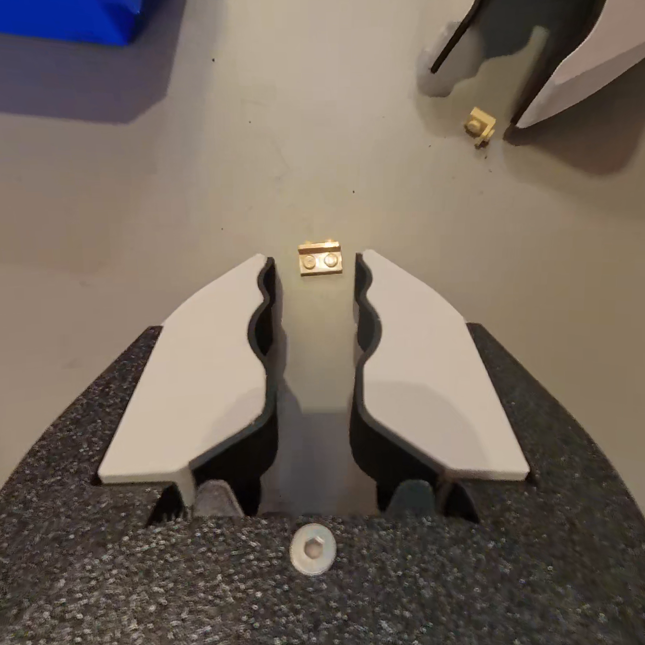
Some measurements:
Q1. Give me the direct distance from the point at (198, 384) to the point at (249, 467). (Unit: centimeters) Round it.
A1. About 2 centimeters

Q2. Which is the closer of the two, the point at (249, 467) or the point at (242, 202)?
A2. The point at (249, 467)

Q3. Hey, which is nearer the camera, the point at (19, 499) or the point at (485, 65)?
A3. The point at (19, 499)

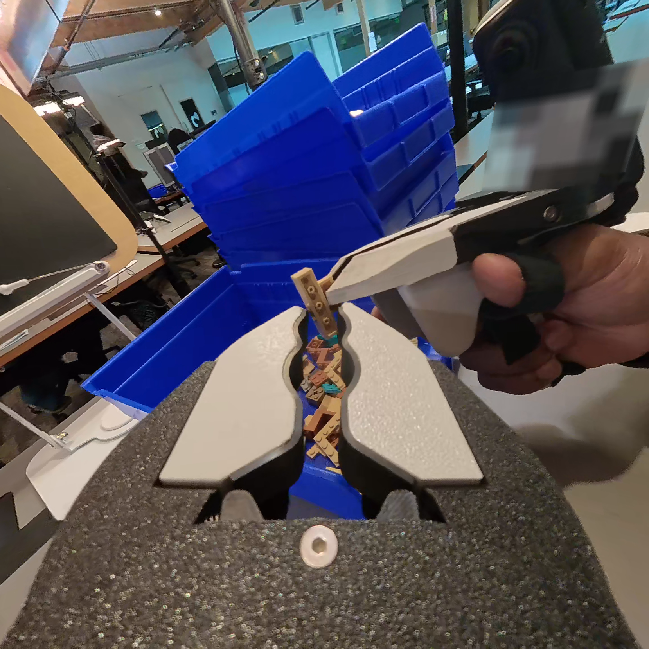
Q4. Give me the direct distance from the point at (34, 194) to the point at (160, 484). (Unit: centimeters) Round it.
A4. About 46 centimeters

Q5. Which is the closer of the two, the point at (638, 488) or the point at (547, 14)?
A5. The point at (547, 14)

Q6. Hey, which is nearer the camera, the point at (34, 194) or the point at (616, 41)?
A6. The point at (34, 194)

